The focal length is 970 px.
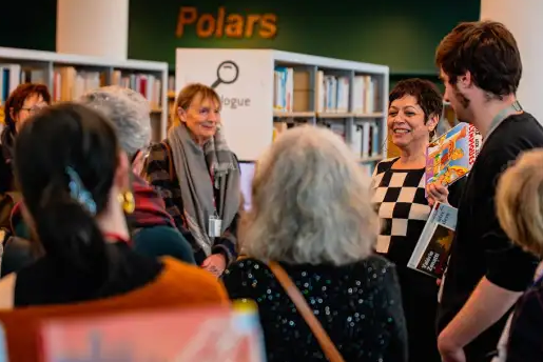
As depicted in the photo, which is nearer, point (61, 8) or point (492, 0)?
point (492, 0)

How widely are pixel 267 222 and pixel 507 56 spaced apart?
97 centimetres

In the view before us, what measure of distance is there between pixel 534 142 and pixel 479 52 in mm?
305

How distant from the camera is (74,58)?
24.9 ft

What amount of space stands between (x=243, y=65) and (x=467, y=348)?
4343 millimetres

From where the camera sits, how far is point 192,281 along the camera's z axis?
1660mm

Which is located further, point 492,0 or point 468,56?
point 492,0

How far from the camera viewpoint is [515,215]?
2131mm

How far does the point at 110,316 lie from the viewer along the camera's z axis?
4.23 ft

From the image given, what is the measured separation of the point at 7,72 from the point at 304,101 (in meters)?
2.40

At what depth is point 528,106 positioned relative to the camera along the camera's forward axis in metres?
6.11

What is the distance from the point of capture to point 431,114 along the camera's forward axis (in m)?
4.08

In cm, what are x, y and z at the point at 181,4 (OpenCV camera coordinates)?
(-129, -254, 1387)

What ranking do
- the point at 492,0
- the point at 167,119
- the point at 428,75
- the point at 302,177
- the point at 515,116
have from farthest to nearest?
the point at 428,75, the point at 167,119, the point at 492,0, the point at 515,116, the point at 302,177

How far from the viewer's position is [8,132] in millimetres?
4968

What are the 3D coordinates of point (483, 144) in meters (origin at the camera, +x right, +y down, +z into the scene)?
(0.60, -0.10, 2.73)

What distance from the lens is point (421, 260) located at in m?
3.26

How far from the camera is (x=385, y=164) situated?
158 inches

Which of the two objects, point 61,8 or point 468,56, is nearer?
point 468,56

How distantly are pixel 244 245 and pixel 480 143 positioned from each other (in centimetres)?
138

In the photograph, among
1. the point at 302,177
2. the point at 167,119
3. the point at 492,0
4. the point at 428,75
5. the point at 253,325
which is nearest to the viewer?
the point at 253,325

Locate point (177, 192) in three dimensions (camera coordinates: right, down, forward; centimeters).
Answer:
(-42, 5, 439)

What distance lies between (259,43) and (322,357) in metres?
11.7
